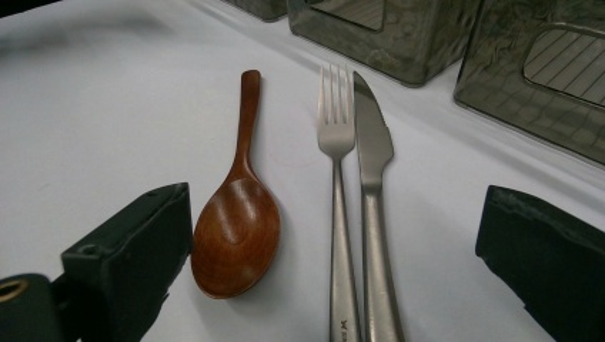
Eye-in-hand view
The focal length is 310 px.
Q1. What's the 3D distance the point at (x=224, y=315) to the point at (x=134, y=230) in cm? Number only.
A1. 8.8

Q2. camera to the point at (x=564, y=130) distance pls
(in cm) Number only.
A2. 16.5

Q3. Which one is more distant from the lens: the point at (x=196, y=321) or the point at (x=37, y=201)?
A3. point at (x=37, y=201)

